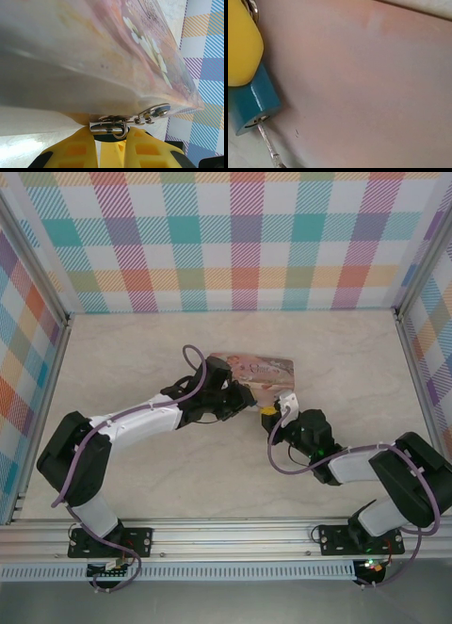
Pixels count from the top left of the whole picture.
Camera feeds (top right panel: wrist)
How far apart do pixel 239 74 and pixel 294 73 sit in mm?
19

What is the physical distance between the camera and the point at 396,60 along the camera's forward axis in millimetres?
77

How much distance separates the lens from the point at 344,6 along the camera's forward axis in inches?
3.12

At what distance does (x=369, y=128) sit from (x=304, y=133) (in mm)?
18

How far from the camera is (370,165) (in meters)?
0.09

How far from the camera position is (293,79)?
0.09m

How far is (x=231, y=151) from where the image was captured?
0.22m

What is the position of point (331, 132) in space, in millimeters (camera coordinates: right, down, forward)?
(-3, 14, 88)

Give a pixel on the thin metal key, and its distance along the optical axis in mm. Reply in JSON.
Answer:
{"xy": [275, 158], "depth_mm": 92}

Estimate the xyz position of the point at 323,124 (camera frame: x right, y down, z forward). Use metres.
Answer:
(-0.005, 0.011, 0.088)

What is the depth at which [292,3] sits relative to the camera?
8.8 centimetres

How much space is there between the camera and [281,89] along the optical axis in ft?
0.31

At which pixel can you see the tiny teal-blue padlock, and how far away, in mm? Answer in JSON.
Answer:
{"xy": [253, 102], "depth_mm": 86}

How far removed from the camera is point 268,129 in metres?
0.10
